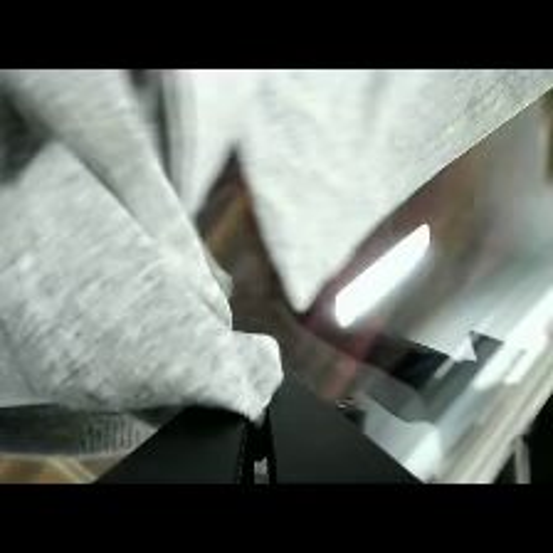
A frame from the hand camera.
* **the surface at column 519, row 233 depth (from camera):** 552 mm
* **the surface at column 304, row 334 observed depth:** 351 mm
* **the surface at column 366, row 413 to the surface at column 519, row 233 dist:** 247 mm
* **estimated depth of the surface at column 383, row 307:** 410 mm
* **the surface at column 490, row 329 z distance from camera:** 555 mm
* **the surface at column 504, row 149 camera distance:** 474 mm
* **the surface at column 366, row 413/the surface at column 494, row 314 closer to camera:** the surface at column 366, row 413
